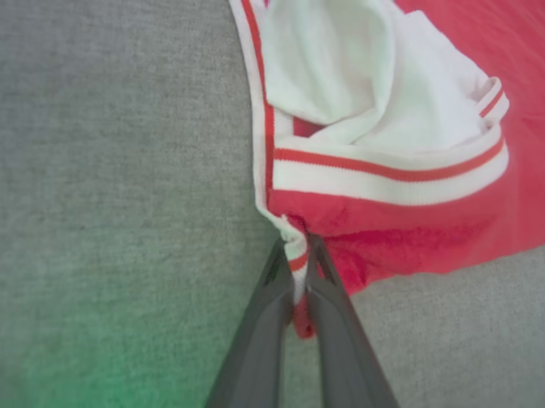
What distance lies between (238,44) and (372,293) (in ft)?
0.340

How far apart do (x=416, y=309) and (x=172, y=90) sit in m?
0.117

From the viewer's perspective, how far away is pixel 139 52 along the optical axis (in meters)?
0.092

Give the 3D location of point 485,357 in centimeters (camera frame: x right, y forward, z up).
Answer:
(9.1, 10.9, -6.7)

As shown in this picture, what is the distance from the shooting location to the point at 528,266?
0.122 meters

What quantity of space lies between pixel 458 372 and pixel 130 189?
138mm

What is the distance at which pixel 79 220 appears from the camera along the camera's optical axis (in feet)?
0.262

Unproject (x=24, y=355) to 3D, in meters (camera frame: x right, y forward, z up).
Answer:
(-0.061, 0.073, -0.037)

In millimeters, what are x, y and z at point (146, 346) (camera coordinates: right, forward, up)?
(-34, 79, -38)

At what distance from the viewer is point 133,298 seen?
0.080 metres

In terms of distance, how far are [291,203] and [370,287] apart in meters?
0.044

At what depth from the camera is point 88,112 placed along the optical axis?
8.5 centimetres

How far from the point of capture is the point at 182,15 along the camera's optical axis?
3.87 inches

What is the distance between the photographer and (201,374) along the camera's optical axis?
0.081 meters

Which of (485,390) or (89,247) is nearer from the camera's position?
(89,247)

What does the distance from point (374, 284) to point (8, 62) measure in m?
0.134

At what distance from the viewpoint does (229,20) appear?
103mm

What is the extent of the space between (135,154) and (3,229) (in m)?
0.037

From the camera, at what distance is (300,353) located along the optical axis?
88 mm

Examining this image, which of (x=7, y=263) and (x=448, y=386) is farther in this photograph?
(x=448, y=386)

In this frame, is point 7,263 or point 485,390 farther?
point 485,390
